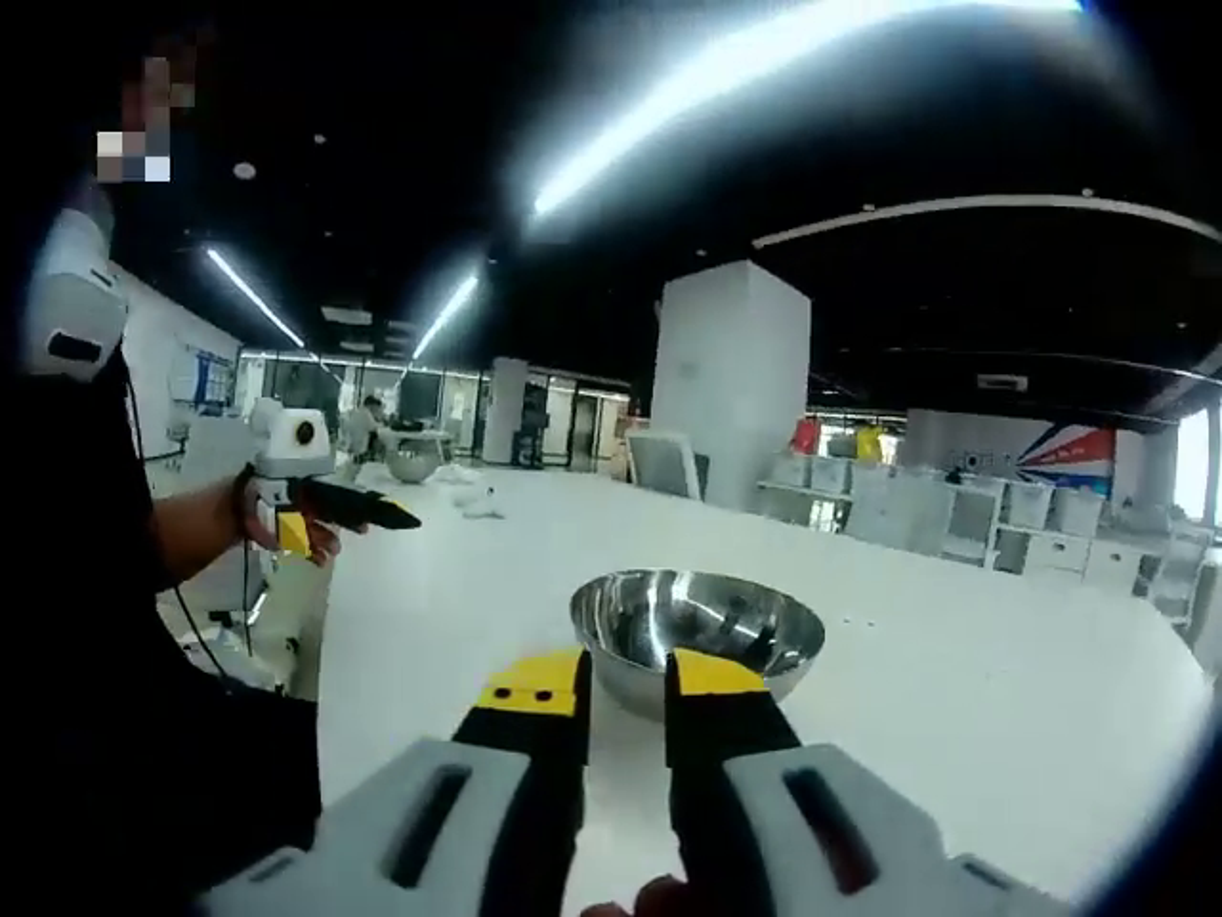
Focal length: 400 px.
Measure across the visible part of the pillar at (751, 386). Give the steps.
Real size ≈ 147.5 cm
Opposite edges: (655, 378), (806, 391)
Apparent size = √((806 − 655)² + (391 − 378)²) = 152 px
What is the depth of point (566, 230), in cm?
316.5
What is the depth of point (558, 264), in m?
3.829
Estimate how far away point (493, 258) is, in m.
3.702
